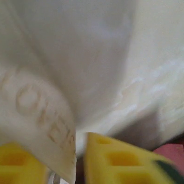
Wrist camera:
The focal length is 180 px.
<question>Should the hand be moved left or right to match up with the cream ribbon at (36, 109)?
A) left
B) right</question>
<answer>A</answer>
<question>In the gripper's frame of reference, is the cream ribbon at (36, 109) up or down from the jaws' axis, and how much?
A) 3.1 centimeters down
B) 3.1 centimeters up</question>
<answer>B</answer>
